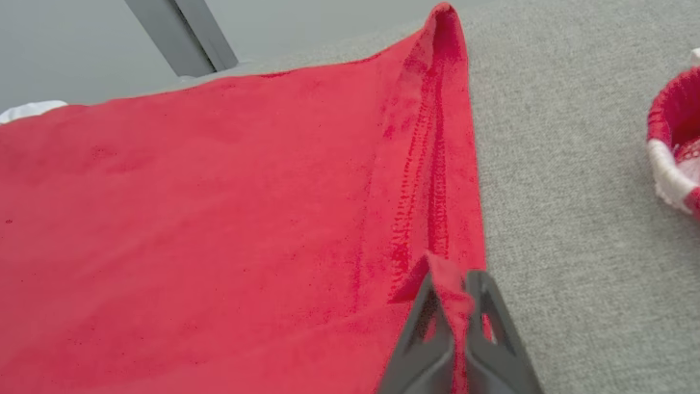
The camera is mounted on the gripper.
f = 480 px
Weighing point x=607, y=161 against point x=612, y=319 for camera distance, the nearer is point x=612, y=319.
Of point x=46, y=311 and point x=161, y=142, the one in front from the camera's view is point x=46, y=311.
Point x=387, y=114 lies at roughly 0.19 metres from the camera.
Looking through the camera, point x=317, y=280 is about 0.15 metres away.
